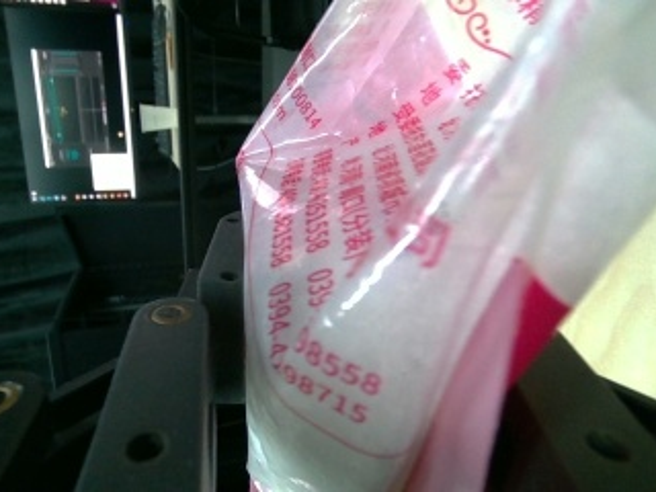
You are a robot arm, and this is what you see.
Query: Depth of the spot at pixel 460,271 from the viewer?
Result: About 58 millimetres.
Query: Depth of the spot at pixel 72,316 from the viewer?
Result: About 2237 millimetres.
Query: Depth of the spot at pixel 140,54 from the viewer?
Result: About 2318 millimetres.
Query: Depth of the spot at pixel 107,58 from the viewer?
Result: About 2283 millimetres.
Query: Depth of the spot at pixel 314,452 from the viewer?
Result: About 67 millimetres.
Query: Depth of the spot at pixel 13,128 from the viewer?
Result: About 2445 millimetres.
